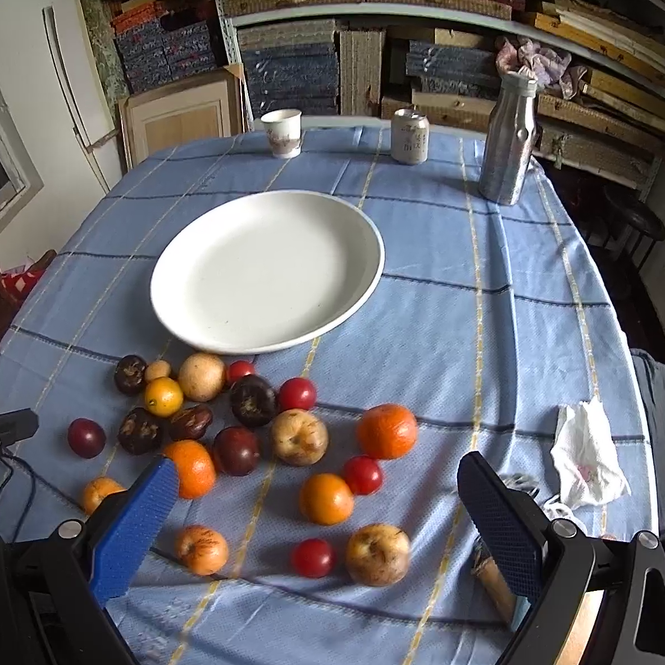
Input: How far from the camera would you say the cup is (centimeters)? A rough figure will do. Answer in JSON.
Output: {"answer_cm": 50}
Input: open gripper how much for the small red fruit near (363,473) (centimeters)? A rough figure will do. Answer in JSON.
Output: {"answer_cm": 3}
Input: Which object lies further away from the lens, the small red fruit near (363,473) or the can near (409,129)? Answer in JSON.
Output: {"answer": "can"}
